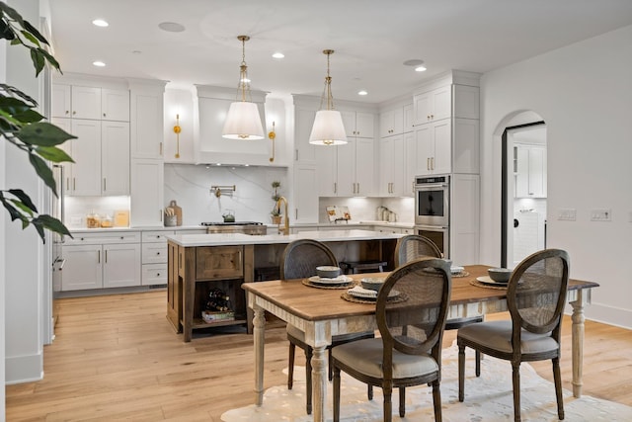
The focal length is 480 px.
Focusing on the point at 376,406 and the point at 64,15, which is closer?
the point at 376,406

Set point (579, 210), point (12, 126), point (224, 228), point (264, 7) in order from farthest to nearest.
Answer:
point (224, 228)
point (579, 210)
point (264, 7)
point (12, 126)

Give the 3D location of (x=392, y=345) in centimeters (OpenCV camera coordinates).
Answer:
(34, 60, 213)

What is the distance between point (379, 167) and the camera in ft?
27.0

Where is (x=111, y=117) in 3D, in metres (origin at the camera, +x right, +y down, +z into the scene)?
(-2.71, -1.24, 6.34)

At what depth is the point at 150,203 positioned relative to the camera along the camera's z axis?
6.52 meters

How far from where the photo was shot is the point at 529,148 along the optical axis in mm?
8578

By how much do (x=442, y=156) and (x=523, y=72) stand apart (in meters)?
1.37

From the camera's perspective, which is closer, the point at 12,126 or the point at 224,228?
the point at 12,126

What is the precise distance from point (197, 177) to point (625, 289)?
559 cm

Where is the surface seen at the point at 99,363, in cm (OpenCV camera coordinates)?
(-162, 114, 357)

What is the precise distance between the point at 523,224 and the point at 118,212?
21.9 feet

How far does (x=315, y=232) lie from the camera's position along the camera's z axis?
17.4ft

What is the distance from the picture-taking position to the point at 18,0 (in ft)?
10.4

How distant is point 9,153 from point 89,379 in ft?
5.24

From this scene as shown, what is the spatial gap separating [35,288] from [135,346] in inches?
41.3

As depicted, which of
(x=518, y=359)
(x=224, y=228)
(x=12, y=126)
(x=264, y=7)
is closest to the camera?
(x=12, y=126)

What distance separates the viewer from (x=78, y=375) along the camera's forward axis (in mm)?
3316

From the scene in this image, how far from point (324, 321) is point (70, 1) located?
3.56 meters

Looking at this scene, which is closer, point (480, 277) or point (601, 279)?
point (480, 277)

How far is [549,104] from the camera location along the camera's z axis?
5.28m

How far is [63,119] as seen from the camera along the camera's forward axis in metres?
6.10

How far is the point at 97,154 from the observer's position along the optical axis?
20.6 feet
